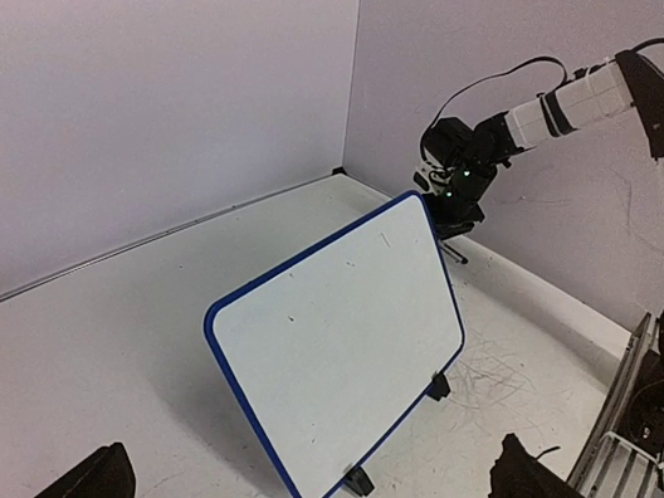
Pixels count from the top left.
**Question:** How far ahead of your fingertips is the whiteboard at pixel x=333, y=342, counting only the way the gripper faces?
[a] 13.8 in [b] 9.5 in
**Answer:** b

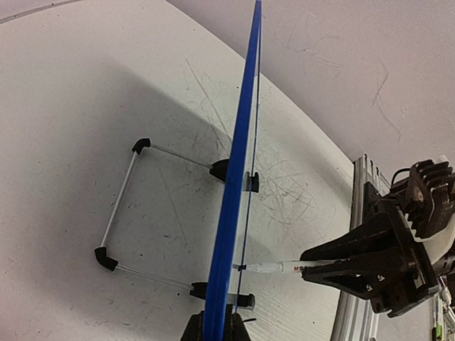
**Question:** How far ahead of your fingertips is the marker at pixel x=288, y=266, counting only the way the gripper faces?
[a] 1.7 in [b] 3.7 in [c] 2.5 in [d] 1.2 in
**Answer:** b

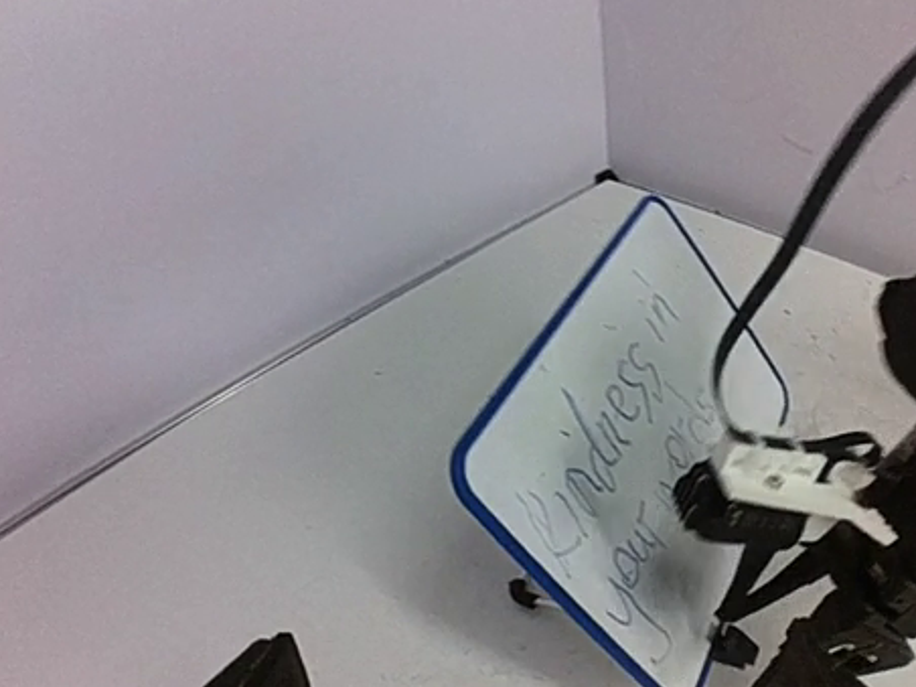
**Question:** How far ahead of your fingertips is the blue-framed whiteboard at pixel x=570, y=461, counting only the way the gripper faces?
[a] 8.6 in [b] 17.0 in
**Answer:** a

